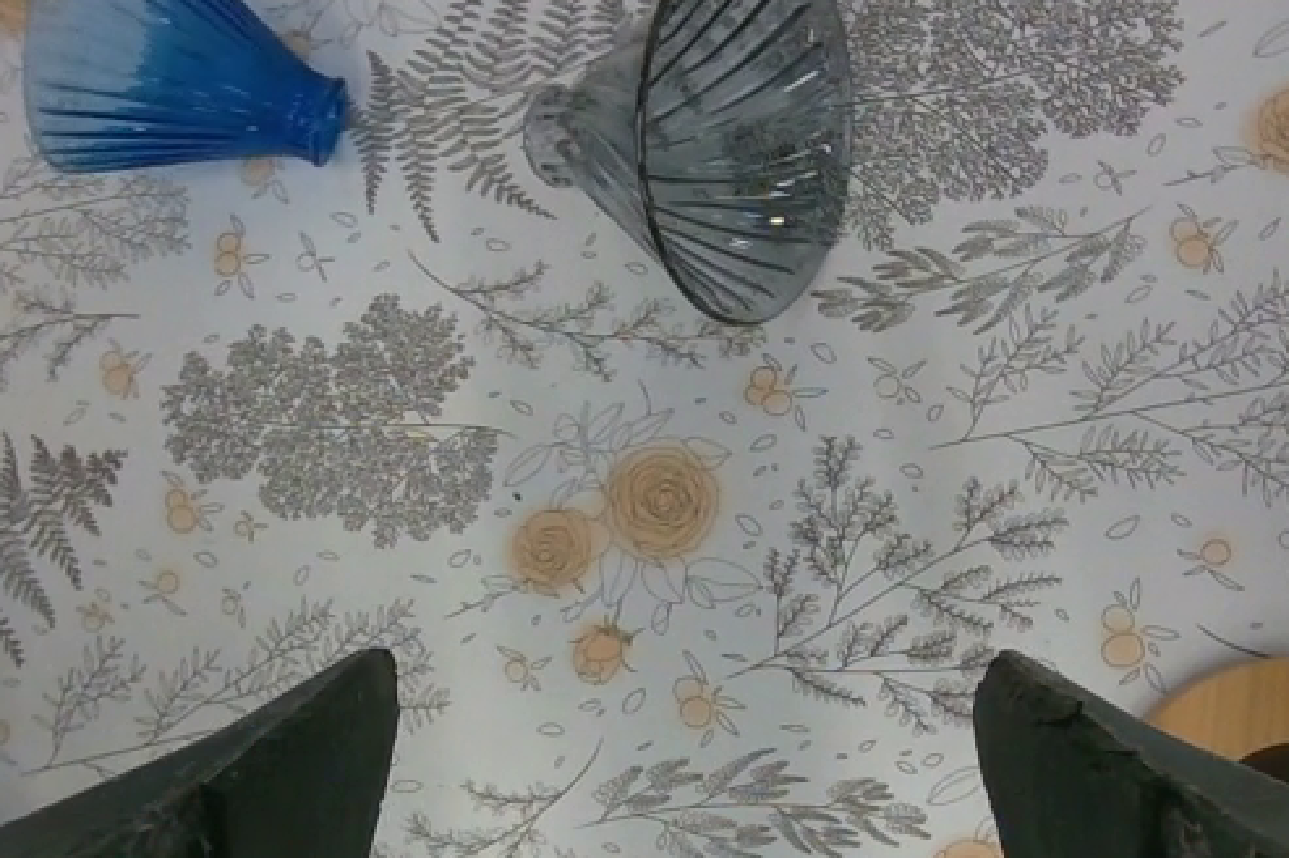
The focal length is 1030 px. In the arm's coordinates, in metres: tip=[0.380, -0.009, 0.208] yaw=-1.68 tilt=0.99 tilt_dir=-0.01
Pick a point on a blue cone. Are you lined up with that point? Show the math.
Blue cone: pixel (152, 69)
Spot straight below the gripper: (772, 664)
Error right in the picture: about -0.194 m
Error up in the picture: about 0.193 m
Picture right, in the arm's axes = (cos(yaw), sin(yaw)) = (cos(-1.68), sin(-1.68)) = (-0.109, -0.994)
Picture up, in the arm's axes = (-sin(yaw), cos(yaw)) = (0.994, -0.109)
Move = error right * picture right + error up * picture up = -0.194 * (-0.109, -0.994) + 0.193 * (0.994, -0.109) = (0.213, 0.172) m
Goal = tip + move = (0.380, -0.009) + (0.213, 0.172) = (0.593, 0.163) m
Distance to move = sqrt(0.213^2 + 0.172^2) = 0.274 m
Lined up (within 0.02 m)? 0.274 >= 0.02, so no
